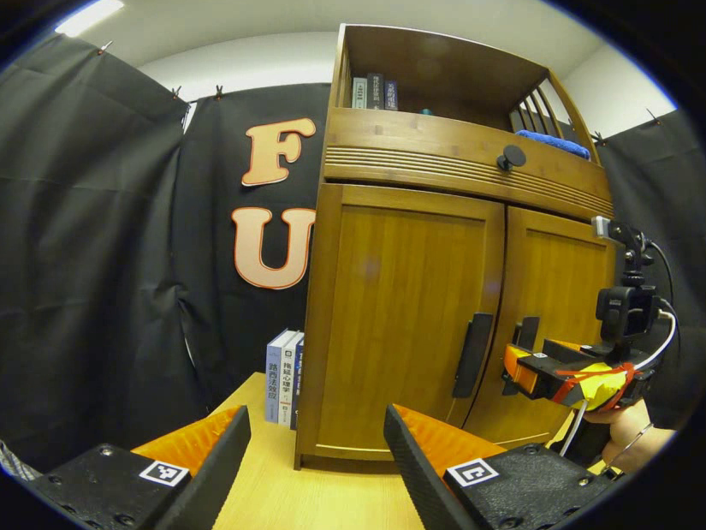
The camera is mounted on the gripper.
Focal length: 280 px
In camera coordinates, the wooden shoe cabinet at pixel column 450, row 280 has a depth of 37.5 centimeters.
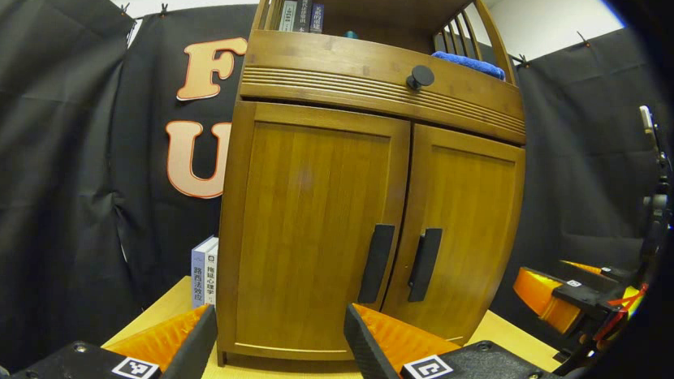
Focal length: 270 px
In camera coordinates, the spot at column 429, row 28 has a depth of 70.3 centimeters.
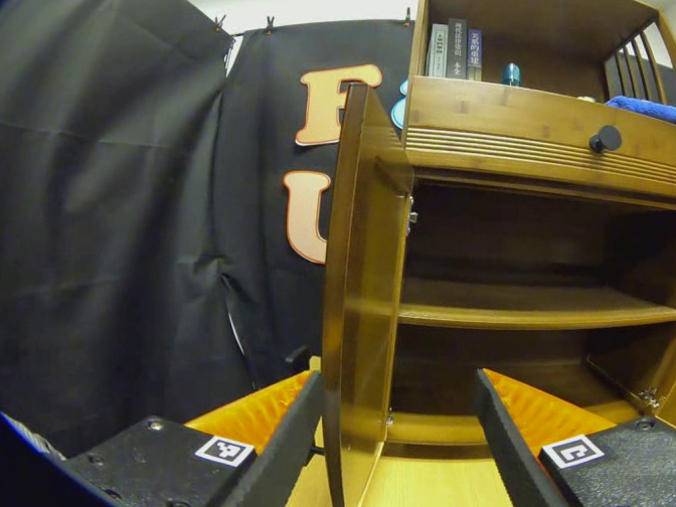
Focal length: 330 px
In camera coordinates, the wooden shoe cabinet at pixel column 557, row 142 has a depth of 29.7 centimeters.
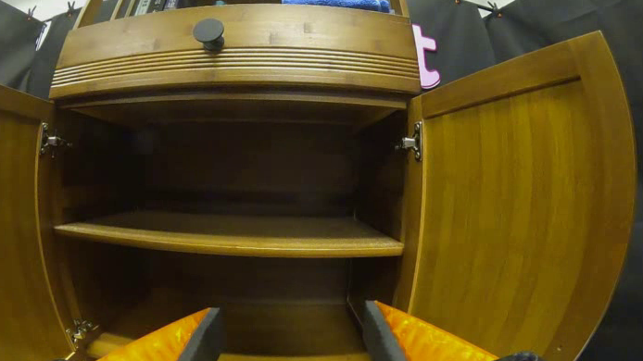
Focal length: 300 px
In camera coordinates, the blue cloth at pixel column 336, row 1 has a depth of 38.6 centimeters.
